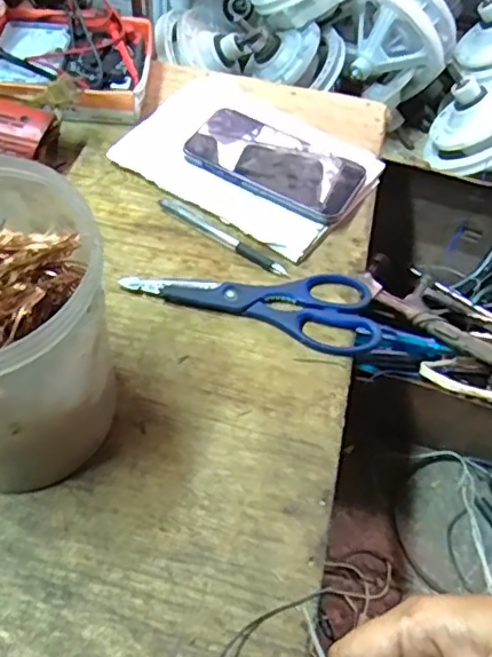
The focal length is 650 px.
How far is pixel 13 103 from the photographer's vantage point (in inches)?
22.03

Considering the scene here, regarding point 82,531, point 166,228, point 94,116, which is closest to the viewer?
point 82,531

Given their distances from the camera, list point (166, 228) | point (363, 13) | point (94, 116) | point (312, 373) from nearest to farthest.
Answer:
point (312, 373) < point (166, 228) < point (94, 116) < point (363, 13)

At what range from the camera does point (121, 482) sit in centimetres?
44.6

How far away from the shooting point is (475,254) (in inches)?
33.20

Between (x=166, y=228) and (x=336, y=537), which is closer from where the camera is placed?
(x=166, y=228)

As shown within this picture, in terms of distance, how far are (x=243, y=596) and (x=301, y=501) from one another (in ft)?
0.234

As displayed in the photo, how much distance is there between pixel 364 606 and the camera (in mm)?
726

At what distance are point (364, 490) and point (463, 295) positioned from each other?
0.864 ft

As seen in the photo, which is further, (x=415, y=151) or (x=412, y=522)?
(x=415, y=151)

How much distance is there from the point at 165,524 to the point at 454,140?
59.8cm

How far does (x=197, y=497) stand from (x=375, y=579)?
38.1 cm

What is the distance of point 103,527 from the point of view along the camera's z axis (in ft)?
1.407

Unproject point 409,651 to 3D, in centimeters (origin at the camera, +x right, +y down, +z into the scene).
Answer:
(6.9, 13.7, 28.7)

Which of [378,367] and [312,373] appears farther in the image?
[378,367]

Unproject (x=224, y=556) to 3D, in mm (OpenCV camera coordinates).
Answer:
(-14, 146, 425)

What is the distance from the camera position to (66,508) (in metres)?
0.433

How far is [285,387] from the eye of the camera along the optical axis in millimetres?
492

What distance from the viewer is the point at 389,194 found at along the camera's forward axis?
0.790 m

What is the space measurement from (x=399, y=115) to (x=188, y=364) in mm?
531

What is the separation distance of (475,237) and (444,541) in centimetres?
37.3

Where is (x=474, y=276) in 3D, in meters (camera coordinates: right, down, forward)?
(0.283, -0.065, 0.808)

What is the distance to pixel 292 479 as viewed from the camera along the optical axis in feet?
1.493
